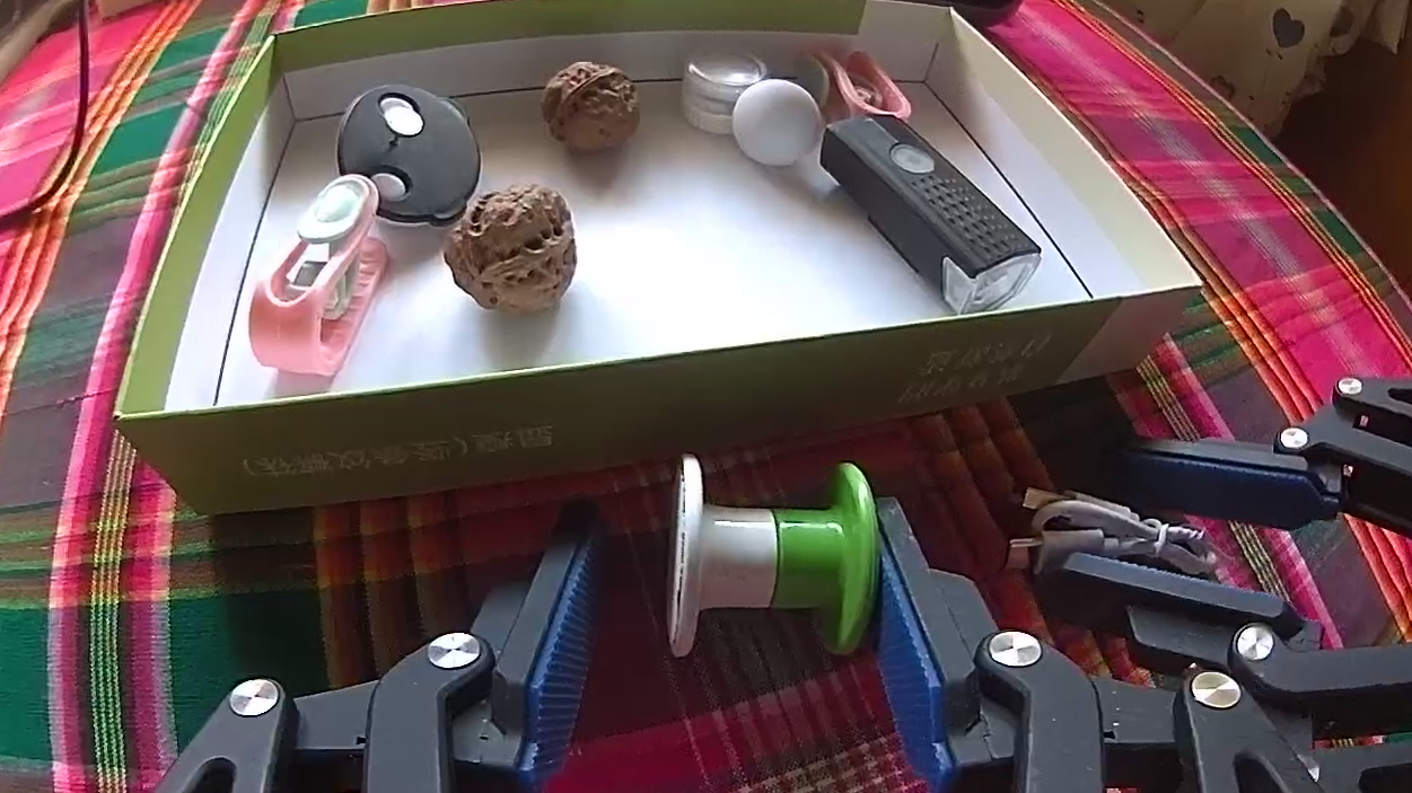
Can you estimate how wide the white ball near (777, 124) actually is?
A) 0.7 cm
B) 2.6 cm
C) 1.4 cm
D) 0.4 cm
B
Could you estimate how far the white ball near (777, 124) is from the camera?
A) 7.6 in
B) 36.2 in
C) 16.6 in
A
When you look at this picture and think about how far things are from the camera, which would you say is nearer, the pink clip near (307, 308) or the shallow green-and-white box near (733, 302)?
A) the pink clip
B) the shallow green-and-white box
A
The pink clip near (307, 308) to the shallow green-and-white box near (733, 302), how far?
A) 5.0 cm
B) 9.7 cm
B
